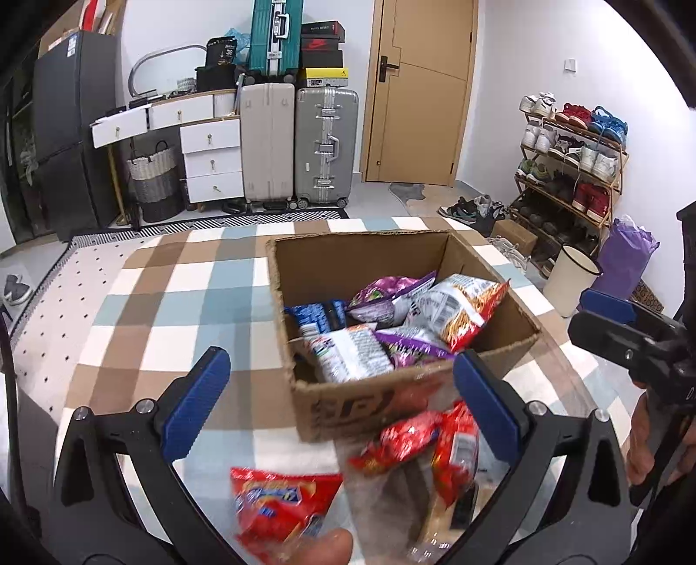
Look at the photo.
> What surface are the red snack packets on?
They are on a surface covered with a checked cloth in brown, white and blue-grey.
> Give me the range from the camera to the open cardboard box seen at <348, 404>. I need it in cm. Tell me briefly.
Approximately 14 cm.
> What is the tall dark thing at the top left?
a dark grey fridge
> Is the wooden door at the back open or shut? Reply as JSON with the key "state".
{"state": "shut"}
